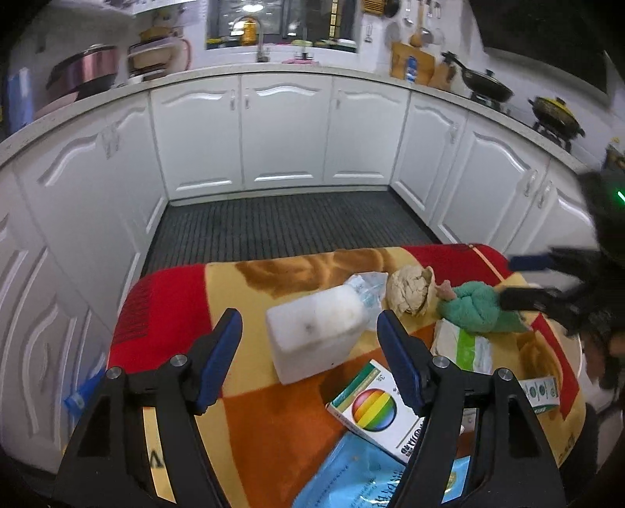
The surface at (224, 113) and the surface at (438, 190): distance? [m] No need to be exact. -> 1.12 metres
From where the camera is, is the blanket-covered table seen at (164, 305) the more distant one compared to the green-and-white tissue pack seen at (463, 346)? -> Yep
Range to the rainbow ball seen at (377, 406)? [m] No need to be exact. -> 0.14 metres
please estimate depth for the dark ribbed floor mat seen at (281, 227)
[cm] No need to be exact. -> 117 centimetres
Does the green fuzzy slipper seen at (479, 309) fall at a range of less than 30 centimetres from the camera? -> Yep
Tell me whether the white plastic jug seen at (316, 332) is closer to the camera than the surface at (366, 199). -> Yep
